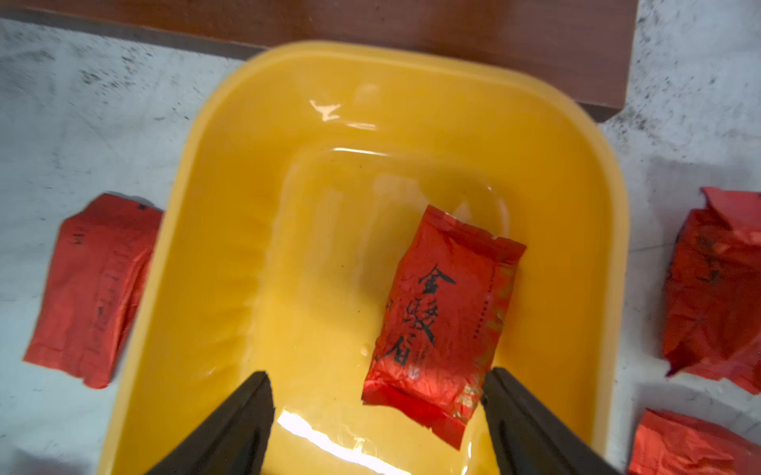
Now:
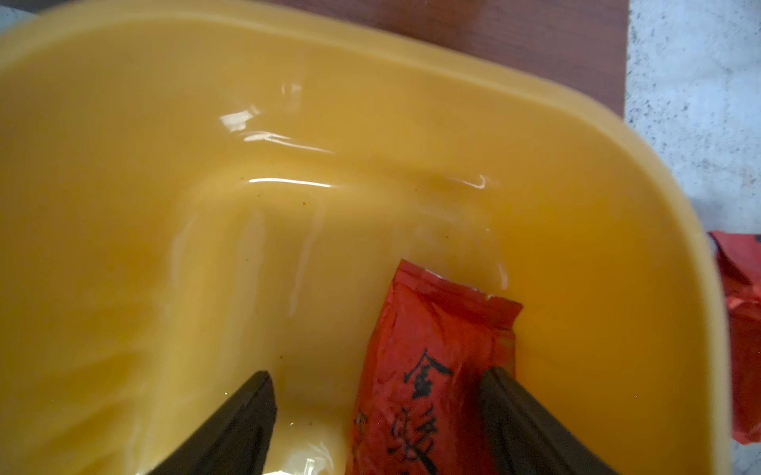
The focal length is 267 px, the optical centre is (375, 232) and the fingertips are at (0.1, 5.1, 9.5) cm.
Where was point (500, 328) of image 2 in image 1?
[504, 262]
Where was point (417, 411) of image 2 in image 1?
[425, 301]
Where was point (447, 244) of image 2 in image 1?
[465, 196]
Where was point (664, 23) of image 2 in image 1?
[692, 4]
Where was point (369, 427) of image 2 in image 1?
[393, 306]
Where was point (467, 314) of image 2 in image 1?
[475, 247]
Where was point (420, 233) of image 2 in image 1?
[445, 188]
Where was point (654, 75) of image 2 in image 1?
[677, 53]
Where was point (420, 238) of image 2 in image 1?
[445, 191]
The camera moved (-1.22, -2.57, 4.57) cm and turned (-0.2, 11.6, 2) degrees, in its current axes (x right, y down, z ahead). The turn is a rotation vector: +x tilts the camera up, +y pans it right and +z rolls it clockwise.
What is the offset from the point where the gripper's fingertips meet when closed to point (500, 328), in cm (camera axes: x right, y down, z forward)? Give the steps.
Same point in image 1: (504, 262)
Lens distortion: small
Corrected for the turn = (504, 262) rotated by (0.2, -11.6, -2) degrees = (443, 256)
Parallax in y = 256 − 328 = -72 px
Pixels from centre = 256 − 232 = 24 px
Depth = (focal length × move down − pixels from centre × move ahead) ÷ parallax = (267 × (-2.57) − 24 × 4.57) ÷ (-72) = (-686.19 − 109.68) ÷ (-72) = -795.87 ÷ (-72) = 11.1 cm
Right of the camera ≈ 5.2 cm
Down from the camera ≈ 3.7 cm
Offset = (right, down, depth) − fingertips = (5.2, 3.7, 11.1) − (0.1, 5.1, 9.5) = (5.1, -1.4, 1.6) cm
Would closing now pinch that exact spot? no
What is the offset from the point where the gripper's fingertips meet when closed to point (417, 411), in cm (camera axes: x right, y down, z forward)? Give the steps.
Same point in image 1: (425, 301)
Lens distortion: small
Corrected for the turn = (425, 301) rotated by (0.2, -11.6, -2) degrees = (373, 298)
Parallax in y = 298 − 411 = -113 px
Pixels from centre = 298 − 232 = 66 px
Depth = (focal length × move down − pixels from centre × move ahead) ÷ parallax = (267 × (-2.57) − 66 × 4.57) ÷ (-113) = (-686.19 − 301.62) ÷ (-113) = -987.81 ÷ (-113) = 8.7 cm
Right of the camera ≈ 1.4 cm
Down from the camera ≈ 5.5 cm
Offset = (right, down, depth) − fingertips = (1.4, 5.5, 8.7) − (0.1, 5.1, 9.5) = (1.3, 0.4, -0.8) cm
Would closing now pinch that exact spot? yes
